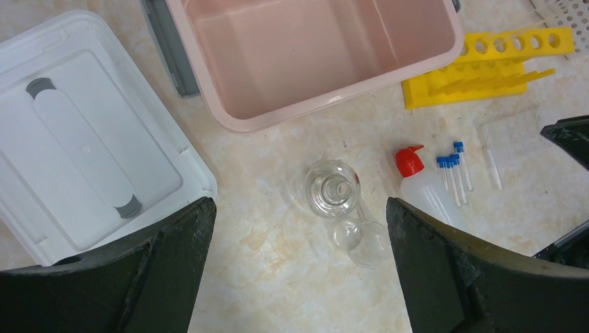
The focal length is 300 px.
[request] Current distance from fingertips to the bottle at (424,193) (m)? Format: JSON
[reply] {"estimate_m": 0.327}
[request] The pink bin at (287,55) is on the left or the right of the end effector? Format: JSON
[reply] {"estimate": "left"}
